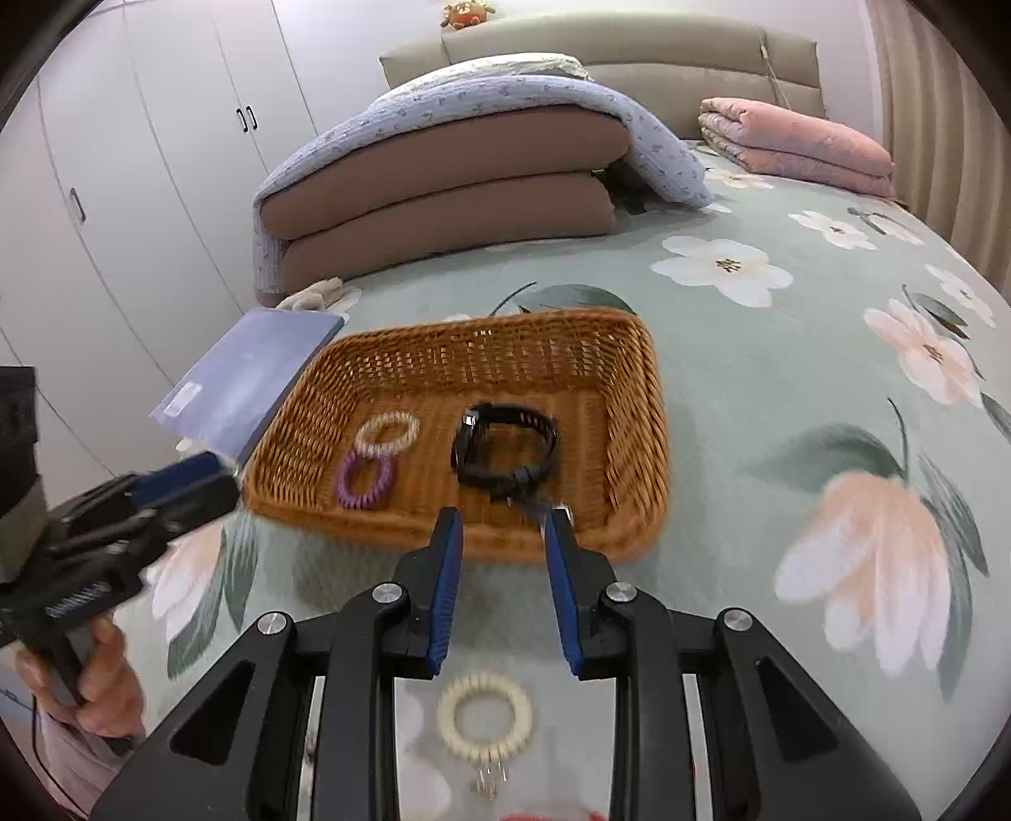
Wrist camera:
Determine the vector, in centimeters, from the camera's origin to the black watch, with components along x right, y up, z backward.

(1.0, -3.5, -21.9)

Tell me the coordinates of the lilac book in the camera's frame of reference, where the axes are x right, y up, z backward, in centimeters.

(-32.9, 1.7, -36.8)

